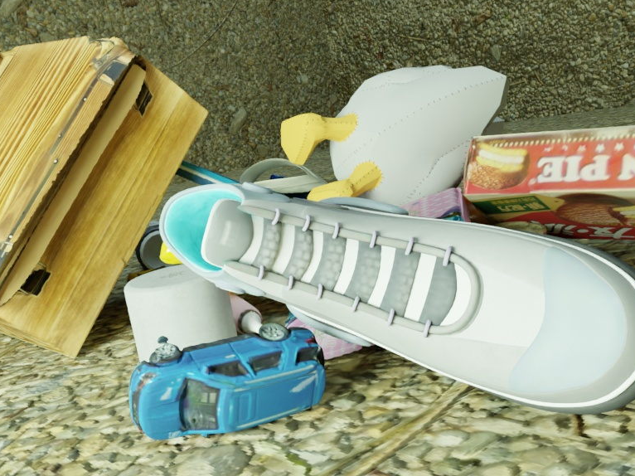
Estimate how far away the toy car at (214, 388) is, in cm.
44.2
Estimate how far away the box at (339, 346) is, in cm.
61.6
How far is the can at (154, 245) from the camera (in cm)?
105.2
